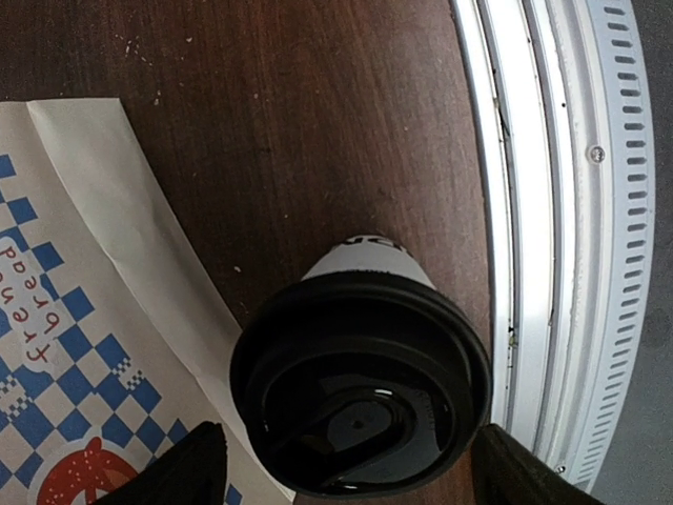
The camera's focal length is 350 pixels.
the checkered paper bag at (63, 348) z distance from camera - 3.9 inches
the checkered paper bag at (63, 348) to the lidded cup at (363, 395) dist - 4.2 inches
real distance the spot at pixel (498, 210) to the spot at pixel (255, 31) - 7.0 inches
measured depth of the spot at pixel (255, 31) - 6.7 inches
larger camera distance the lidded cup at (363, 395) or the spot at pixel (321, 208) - the spot at pixel (321, 208)
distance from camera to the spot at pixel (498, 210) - 7.5 inches
